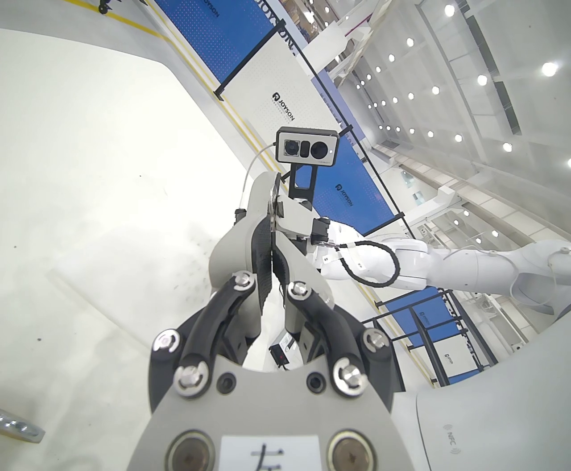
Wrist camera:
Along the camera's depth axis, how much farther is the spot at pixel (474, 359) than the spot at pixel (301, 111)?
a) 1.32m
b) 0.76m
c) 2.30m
a)
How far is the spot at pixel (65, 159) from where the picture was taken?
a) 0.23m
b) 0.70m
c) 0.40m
a)
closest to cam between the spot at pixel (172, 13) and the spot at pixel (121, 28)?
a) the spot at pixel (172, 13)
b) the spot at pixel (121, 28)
b)
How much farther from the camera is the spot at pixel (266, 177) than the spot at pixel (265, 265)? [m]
0.03m
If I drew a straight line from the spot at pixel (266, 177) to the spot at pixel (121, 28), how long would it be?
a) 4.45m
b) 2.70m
b)
